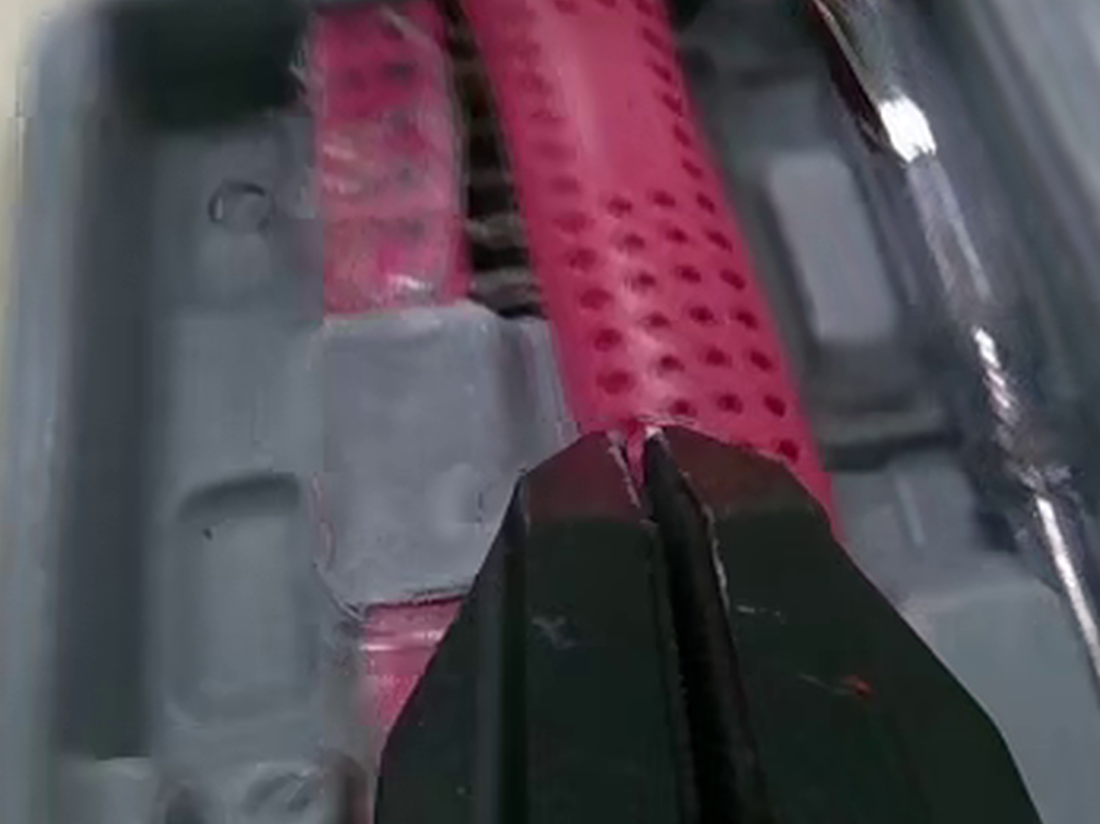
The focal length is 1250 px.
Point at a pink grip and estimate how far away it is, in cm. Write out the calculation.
Location: (648, 289)
Edge pixels: (531, 247), (721, 185)
Apparent size = √((721 − 531)² + (247 − 185)²) = 200 px
Real size ≈ 2.1 cm
Depth = focal length × real size / apparent size = 1250 × 2.1 / 200 = 13.1 cm
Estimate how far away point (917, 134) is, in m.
0.138
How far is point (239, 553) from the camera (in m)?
0.128
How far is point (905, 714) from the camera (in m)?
0.063
